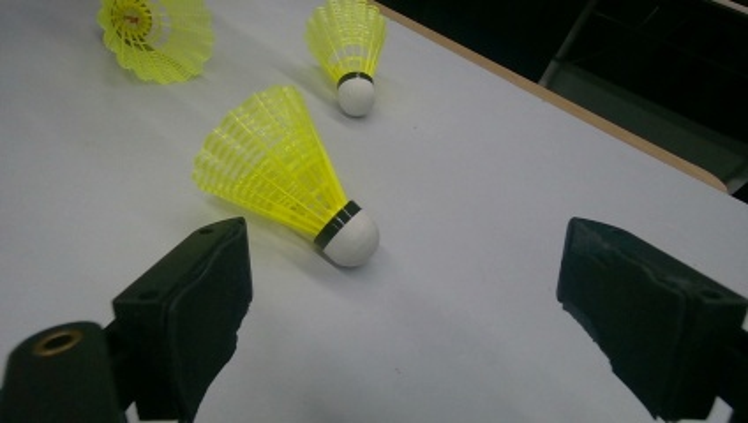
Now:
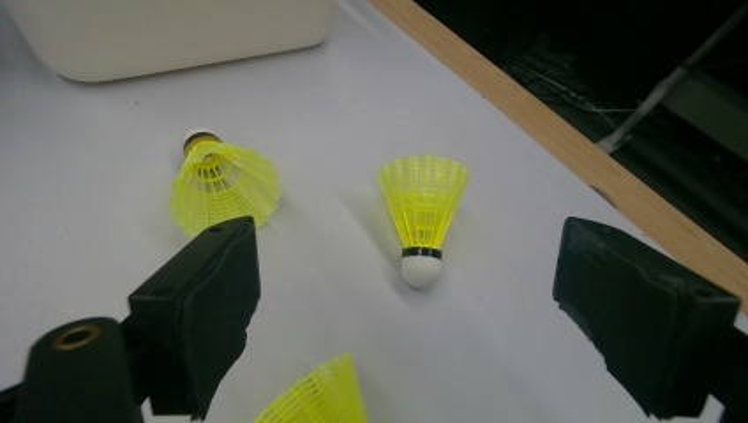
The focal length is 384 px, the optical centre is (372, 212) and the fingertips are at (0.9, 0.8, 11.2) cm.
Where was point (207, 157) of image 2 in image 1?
[133, 23]
